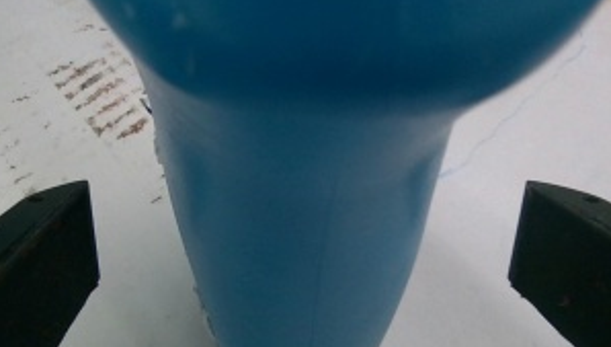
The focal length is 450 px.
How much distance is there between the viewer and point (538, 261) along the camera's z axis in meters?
0.092

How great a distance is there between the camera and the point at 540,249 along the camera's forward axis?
91mm

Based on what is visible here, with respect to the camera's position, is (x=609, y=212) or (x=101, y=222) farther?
(x=101, y=222)

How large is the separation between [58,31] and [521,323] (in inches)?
10.96

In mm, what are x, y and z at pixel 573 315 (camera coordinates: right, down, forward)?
(48, 25, 85)

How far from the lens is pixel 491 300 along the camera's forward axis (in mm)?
171

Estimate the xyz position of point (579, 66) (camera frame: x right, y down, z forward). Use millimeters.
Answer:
(144, -57, 252)

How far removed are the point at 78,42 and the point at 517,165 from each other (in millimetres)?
242

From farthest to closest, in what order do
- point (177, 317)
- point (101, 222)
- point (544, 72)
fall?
point (544, 72) → point (101, 222) → point (177, 317)

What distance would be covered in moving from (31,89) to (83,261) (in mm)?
185

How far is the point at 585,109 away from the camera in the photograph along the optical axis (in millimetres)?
232

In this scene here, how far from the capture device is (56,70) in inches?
9.16

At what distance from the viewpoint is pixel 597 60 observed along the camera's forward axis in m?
0.255

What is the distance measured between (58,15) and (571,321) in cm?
29.6

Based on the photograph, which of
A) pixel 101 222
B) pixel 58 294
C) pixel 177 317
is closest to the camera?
pixel 58 294

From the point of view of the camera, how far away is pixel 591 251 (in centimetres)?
8.0

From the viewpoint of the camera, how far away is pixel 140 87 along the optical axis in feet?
0.749

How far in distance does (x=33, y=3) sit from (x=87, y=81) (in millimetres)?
92

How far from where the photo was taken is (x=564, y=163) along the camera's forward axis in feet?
0.695

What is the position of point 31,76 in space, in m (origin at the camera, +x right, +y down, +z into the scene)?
(-0.150, -0.053, 0.229)

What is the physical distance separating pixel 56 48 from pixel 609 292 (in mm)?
272

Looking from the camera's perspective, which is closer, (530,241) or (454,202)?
(530,241)
